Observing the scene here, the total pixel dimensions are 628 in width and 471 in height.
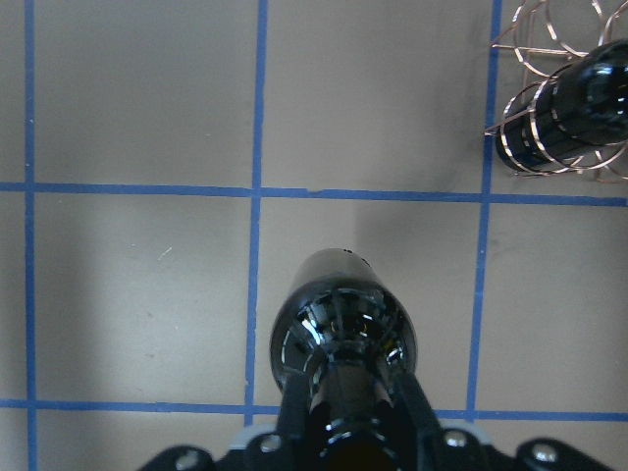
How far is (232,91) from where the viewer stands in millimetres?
474

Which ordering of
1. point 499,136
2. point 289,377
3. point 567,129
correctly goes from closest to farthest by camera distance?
point 289,377 < point 567,129 < point 499,136

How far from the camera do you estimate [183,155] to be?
0.479 meters

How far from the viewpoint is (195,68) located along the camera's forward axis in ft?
1.549

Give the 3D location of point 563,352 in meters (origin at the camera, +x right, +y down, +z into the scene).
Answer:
(0.268, 0.132, 0.497)

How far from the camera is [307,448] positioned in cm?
11.2

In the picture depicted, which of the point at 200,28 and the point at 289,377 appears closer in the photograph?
the point at 289,377

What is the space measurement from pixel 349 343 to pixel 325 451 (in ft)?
0.223

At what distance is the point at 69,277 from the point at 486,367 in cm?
46.4

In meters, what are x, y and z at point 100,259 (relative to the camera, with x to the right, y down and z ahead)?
(-0.236, 0.029, 0.487)

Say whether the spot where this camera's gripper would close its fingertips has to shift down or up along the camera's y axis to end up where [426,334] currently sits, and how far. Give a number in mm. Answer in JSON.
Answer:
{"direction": "down", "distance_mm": 51}

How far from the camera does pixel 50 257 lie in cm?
48.6

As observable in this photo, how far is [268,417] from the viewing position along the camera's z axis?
1.643ft

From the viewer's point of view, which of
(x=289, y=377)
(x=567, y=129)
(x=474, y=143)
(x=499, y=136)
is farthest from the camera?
(x=474, y=143)

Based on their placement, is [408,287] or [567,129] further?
[408,287]

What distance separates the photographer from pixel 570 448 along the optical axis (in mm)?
105

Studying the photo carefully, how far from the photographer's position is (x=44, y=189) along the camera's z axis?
1.577ft

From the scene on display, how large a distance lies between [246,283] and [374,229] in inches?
5.87

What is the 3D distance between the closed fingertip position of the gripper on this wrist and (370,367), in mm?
14

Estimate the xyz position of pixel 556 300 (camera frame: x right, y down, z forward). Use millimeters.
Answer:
(258, 74, 493)

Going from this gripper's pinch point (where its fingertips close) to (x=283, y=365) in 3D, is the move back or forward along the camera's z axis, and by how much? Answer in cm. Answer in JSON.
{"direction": "forward", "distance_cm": 4.5}

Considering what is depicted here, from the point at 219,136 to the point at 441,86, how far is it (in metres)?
0.239

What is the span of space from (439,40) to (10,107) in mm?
455

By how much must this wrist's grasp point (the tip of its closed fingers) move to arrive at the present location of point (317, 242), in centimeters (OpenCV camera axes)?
(-1.4, -4.9, 32.7)

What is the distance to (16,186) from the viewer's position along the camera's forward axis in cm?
48.0

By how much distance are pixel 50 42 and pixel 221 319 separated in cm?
34.0
